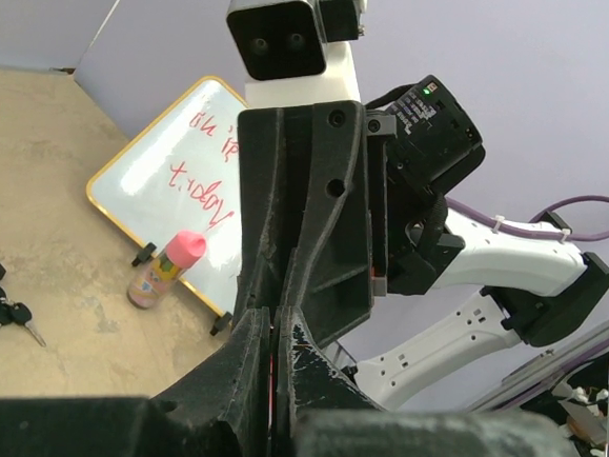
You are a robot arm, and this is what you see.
the camera and the spot at x=508, y=390 less than 300 mm apart? -> No
the depth at the spot at x=419, y=346? A rough figure will do. Use a full sentence. -> The camera is separated from the spot at x=419, y=346 by 534 mm.
hey which is further back, the spot at x=43, y=284 or the spot at x=338, y=375
Use a full sentence. -> Of the spot at x=43, y=284 and the spot at x=338, y=375, the one with the larger depth is the spot at x=43, y=284.
Identify whichever of the spot at x=357, y=225 and the spot at x=482, y=386 lies farther from the camera. Use a full sentence. -> Between the spot at x=357, y=225 and the spot at x=482, y=386, the object deeper in the scene is the spot at x=482, y=386.
From the camera, how far is the spot at x=480, y=295? A rough figure will do. Use a full sentence. -> The range from the camera to the spot at x=480, y=295 is 524 mm.
